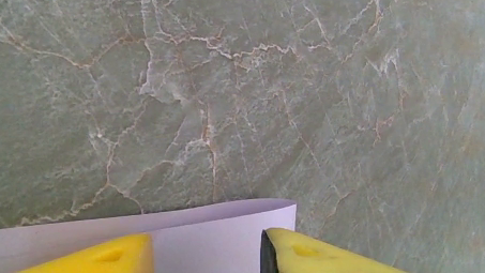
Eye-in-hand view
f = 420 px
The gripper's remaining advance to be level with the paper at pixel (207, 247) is 0.017 metres.
